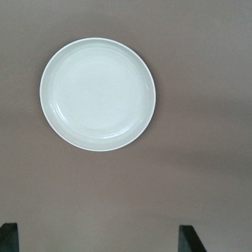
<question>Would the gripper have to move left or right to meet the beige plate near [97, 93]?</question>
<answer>left</answer>
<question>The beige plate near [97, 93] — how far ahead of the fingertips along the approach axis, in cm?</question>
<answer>33.5 centimeters</answer>
